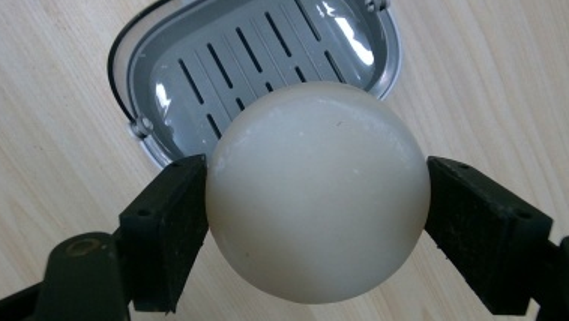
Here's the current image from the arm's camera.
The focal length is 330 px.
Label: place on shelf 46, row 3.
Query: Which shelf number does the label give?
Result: The label gives shelf 46.
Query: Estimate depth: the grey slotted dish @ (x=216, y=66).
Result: I'd say 7 inches.
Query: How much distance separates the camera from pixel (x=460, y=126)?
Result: It's about 8 inches away.
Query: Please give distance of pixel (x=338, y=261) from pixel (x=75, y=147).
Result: Somewhere around 7 inches.
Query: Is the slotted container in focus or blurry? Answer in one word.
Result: Focused
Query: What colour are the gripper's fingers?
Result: Black
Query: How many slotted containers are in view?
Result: There is one slotted container.
